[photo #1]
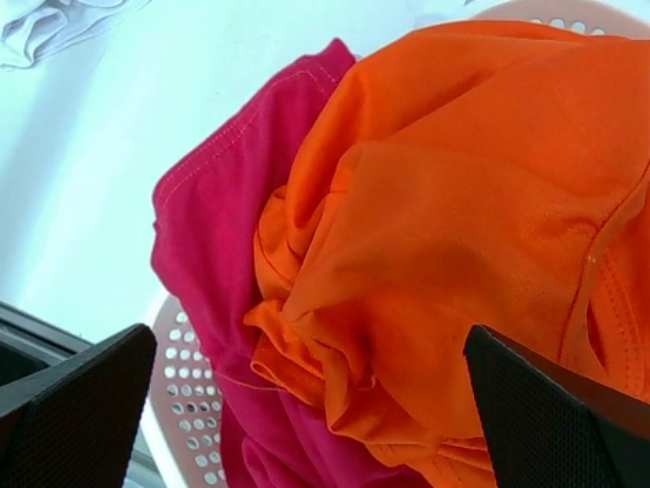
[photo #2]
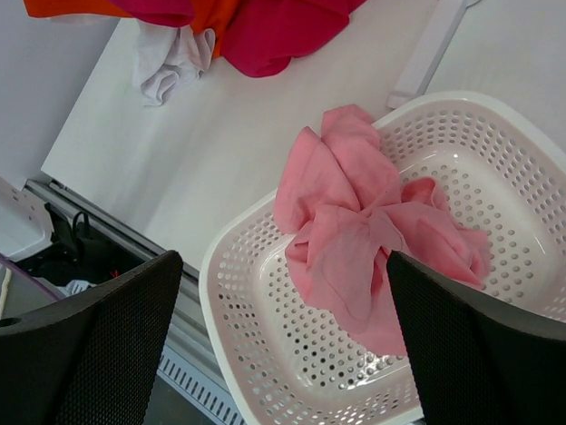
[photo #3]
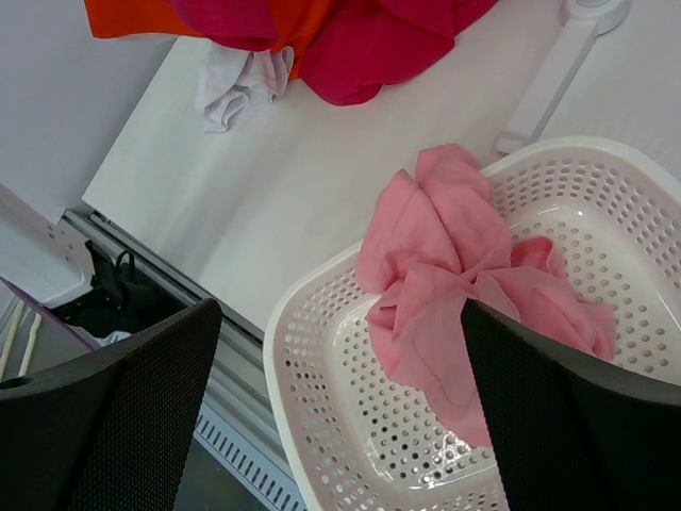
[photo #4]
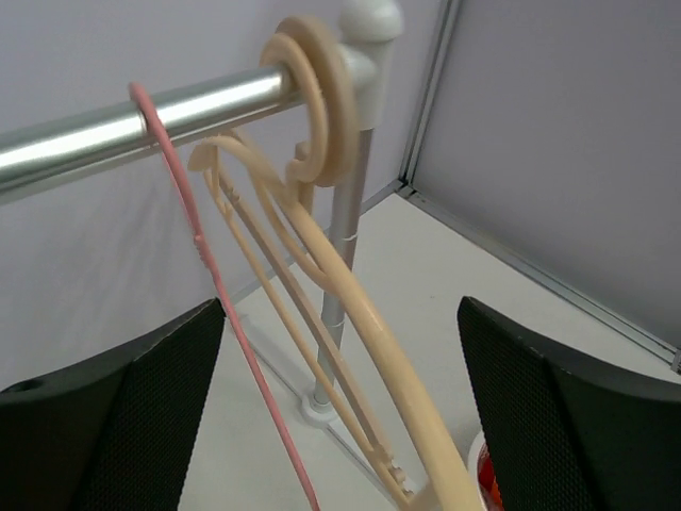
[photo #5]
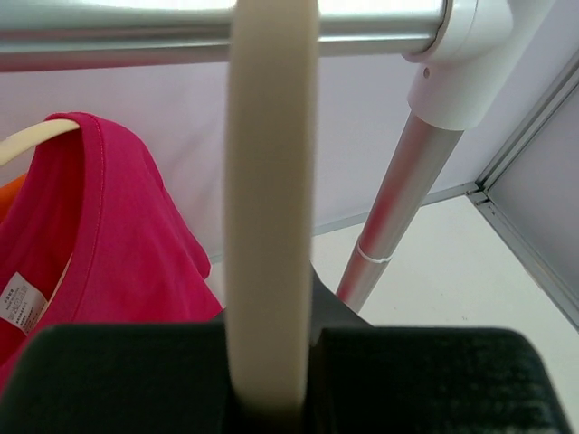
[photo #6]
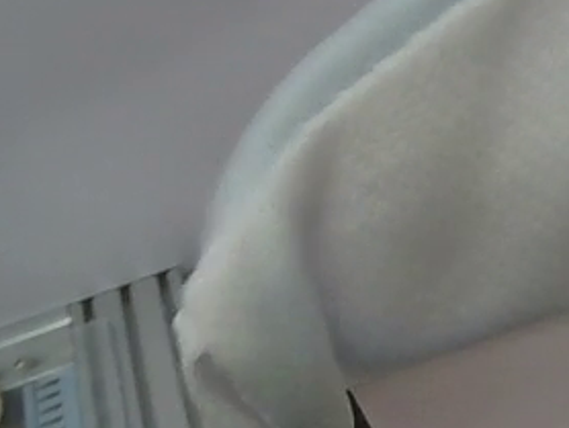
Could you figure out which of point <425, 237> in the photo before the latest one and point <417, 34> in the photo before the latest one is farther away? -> Point <425, 237> in the photo before the latest one, it's more distant.
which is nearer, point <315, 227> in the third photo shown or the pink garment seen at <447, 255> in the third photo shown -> The pink garment seen at <447, 255> in the third photo shown.
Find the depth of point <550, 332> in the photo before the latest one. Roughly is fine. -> I'd estimate 0.60 metres.
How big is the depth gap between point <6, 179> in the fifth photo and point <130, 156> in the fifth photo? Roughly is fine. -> Approximately 0.07 metres.
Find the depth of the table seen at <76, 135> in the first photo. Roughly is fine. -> It's about 0.50 metres away.
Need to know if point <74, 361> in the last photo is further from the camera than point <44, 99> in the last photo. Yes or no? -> yes
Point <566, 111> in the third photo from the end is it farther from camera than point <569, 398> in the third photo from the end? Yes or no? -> yes
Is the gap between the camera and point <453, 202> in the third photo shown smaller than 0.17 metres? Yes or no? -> no
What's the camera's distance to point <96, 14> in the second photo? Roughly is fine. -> Estimated at 0.40 metres.
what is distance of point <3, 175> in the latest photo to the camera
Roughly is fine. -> 0.51 metres, roughly.
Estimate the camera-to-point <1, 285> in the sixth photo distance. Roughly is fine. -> About 0.57 metres.
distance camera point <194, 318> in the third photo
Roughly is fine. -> Point <194, 318> in the third photo sits about 0.12 metres away.
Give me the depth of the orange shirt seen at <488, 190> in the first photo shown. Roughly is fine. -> Estimated at 0.18 metres.
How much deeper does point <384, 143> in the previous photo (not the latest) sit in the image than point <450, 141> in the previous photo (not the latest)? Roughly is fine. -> by 0.42 metres
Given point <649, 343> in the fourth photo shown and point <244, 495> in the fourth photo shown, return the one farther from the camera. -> Point <649, 343> in the fourth photo shown is further away.
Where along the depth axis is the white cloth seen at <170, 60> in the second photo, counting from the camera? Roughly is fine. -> It's about 0.56 metres away.
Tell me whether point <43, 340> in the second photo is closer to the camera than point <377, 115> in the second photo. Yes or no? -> yes
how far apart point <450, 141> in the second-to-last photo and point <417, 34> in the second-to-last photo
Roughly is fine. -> Around 0.05 metres.
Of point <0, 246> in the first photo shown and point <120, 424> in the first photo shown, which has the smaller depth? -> Looks like point <120, 424> in the first photo shown.
